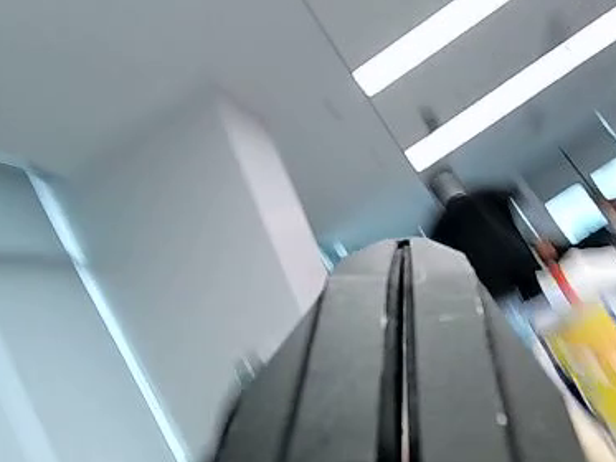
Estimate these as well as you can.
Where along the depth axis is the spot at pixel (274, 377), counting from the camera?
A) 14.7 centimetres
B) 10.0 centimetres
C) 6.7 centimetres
C
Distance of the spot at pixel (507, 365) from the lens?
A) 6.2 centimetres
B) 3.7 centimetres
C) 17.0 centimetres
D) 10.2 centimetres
A
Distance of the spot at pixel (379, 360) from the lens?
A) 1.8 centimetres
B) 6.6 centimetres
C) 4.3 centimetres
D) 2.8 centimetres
B
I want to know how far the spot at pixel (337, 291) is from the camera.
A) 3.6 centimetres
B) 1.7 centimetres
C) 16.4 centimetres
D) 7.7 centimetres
D
